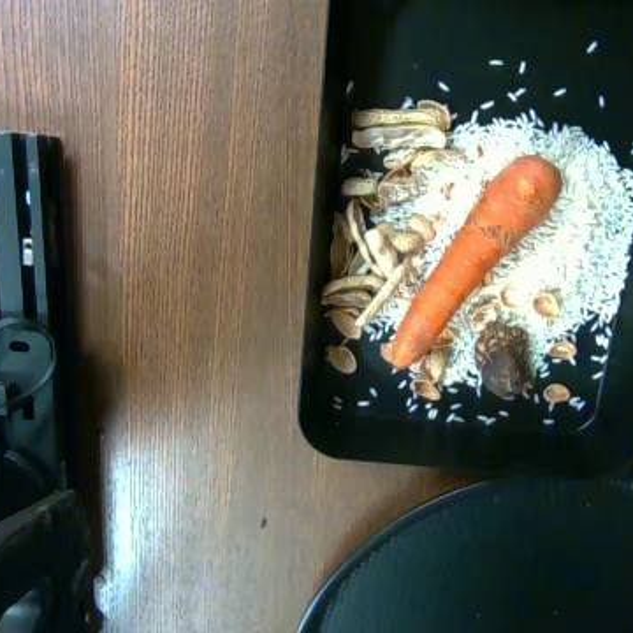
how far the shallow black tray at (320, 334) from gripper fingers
9 in.
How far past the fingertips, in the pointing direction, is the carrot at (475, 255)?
Something like 8 in.
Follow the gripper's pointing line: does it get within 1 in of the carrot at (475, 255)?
no
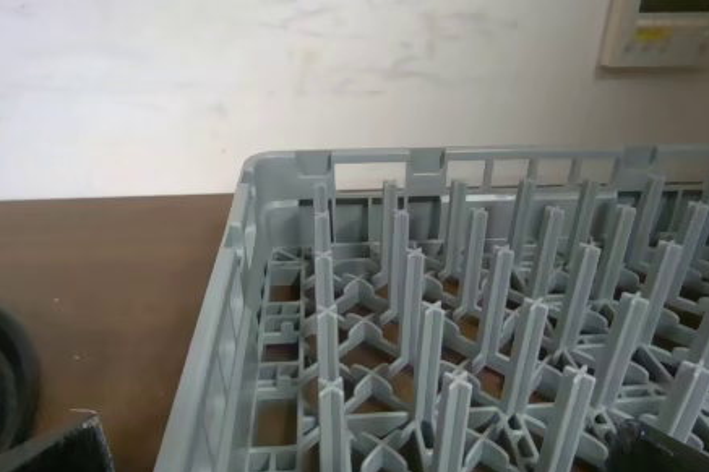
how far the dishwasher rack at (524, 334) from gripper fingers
8 in.
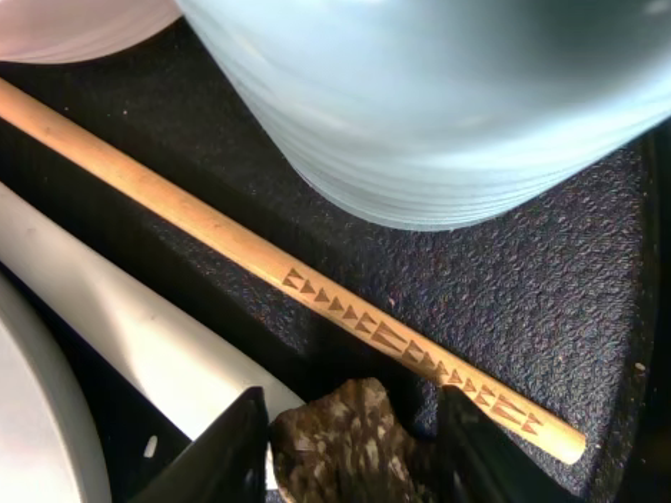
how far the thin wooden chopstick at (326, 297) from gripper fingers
1 in.
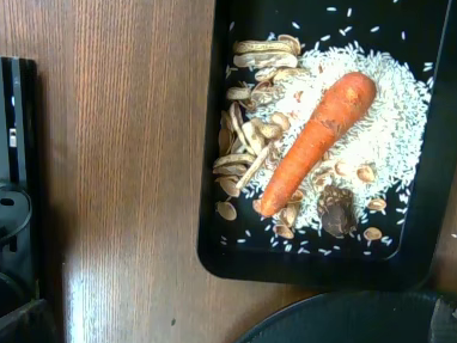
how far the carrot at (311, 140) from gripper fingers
8 in.
